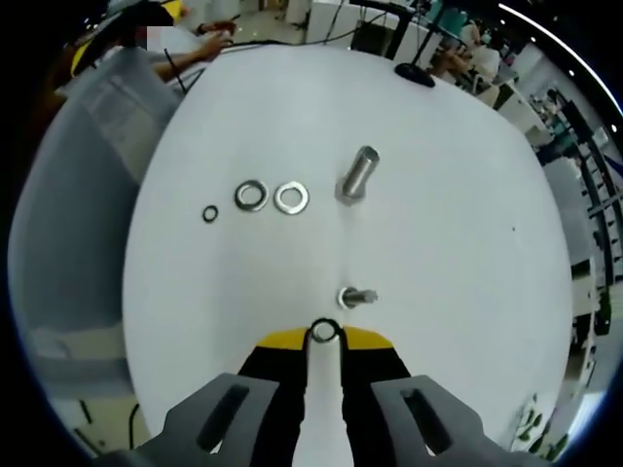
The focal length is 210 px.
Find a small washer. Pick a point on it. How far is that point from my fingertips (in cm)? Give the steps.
Where the fingertips would meet: at (324, 332), depth ~ 12.5 cm
Small washer: at (293, 185), depth ~ 20.5 cm
Ahead = object depth - fingertip depth = 20.5 - 12.5 = 8.0 cm
Right of the fingertips ~ -2.9 cm
Down from the fingertips ~ -11.5 cm
Distance = sqrt(ahead**2 + right**2 + down**2) = sqrt(8.0**2 + (-2.9)**2 + (-11.5)**2) = 14.3 cm
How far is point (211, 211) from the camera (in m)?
0.187
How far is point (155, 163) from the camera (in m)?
0.195
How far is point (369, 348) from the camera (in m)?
0.083
